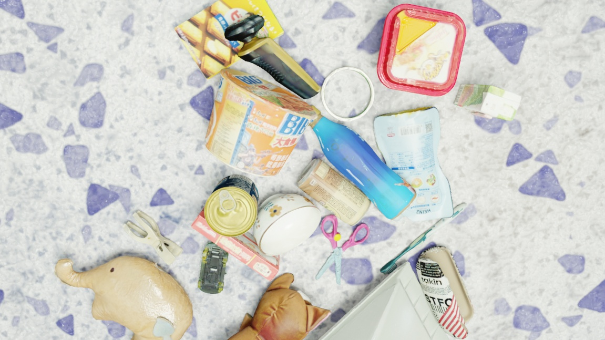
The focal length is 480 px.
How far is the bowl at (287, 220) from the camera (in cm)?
77.6
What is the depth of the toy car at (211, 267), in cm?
80.8
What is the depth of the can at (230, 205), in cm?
74.9
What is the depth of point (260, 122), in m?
0.656
